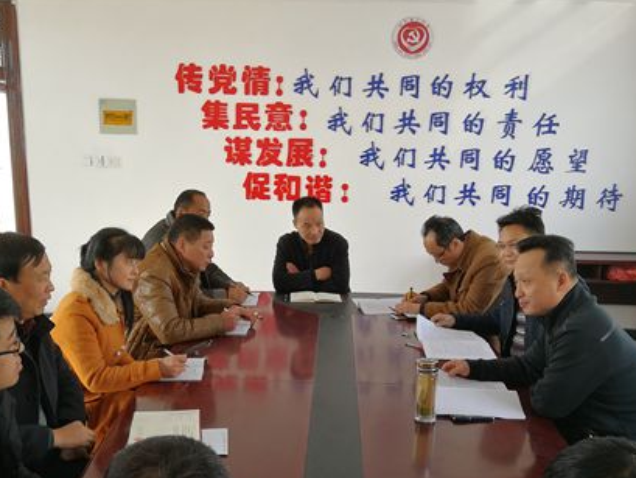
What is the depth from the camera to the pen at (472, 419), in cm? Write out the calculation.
Edges: (447, 419), (494, 419)
Real size across the view ~ 14.6 cm
Size in the image = 494 - 447 = 47 px
Focal length ~ 730 px
Distance = focal length * real size / size in the image = 730 * 14.6 / 47 = 226.8 cm
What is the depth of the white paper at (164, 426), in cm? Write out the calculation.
Edges: (129, 428), (200, 426)
Real size across the view ~ 21.5 cm
Size in the image = sqrt((200 - 129)**2 + (428 - 426)**2) = 71 px
Distance = focal length * real size / size in the image = 730 * 21.5 / 71 = 221.1 cm
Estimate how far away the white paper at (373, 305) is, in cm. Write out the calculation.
Edges: (354, 301), (397, 301)
Real size across the view ~ 22.8 cm
Size in the image = 397 - 354 = 43 px
Distance = focal length * real size / size in the image = 730 * 22.8 / 43 = 387.1 cm
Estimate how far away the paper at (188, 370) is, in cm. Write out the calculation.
Edges: (162, 378), (202, 378)
Real size across the view ~ 15.0 cm
Size in the image = 202 - 162 = 40 px
Distance = focal length * real size / size in the image = 730 * 15.0 / 40 = 273.8 cm
